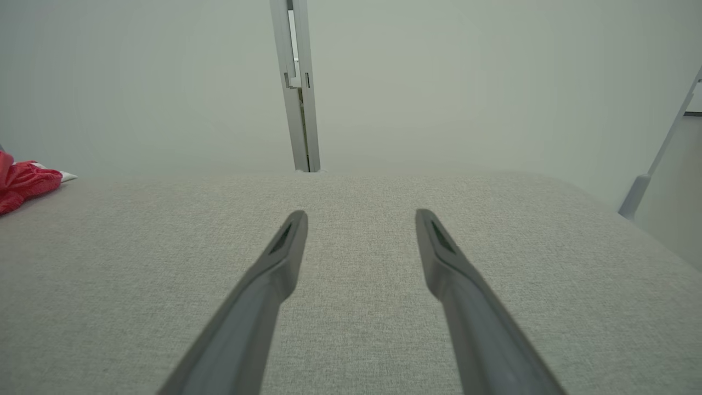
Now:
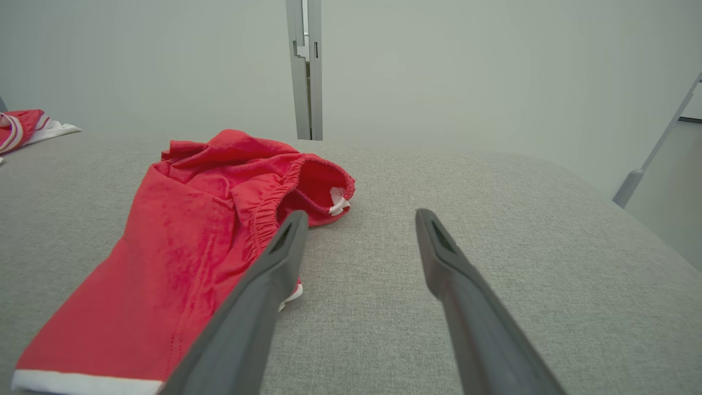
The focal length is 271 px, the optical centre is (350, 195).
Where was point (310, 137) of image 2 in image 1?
[308, 167]
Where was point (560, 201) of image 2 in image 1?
[570, 226]
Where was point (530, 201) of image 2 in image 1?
[537, 228]
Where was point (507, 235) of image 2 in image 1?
[517, 272]
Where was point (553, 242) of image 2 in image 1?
[566, 277]
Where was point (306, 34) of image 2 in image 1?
[296, 60]
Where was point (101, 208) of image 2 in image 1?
[88, 268]
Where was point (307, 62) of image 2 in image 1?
[299, 89]
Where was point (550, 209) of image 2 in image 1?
[560, 237]
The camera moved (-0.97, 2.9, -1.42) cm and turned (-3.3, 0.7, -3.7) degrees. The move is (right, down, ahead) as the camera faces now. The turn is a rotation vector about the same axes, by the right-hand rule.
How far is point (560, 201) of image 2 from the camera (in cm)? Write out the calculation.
Match in image 1: (570, 226)
Lens distortion: small
With the camera's turn undone = (570, 226) rotated by (3.3, -0.7, 3.7) degrees = (561, 224)
Disparity in y = 224 - 201 = 23 px
Pixels from centre = 224 - 195 = 29 px
Depth = (focal length × move down - pixels from centre × move ahead) / disparity = (271 × 2.9 - 29 × (-1.42)) / 23 = (785.9 - (-41.18)) / 23 = 827.08 / 23 = 36.0 cm
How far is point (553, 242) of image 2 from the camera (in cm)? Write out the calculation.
Match in image 1: (566, 277)
Lens distortion: small
With the camera's turn undone = (566, 277) rotated by (3.3, -0.7, 3.7) degrees = (552, 273)
Disparity in y = 273 - 242 = 31 px
Pixels from centre = 273 - 195 = 78 px
Depth = (focal length × move down - pixels from centre × move ahead) / disparity = (271 × 2.9 - 78 × (-1.42)) / 31 = (785.9 - (-110.76)) / 31 = 896.66 / 31 = 28.9 cm
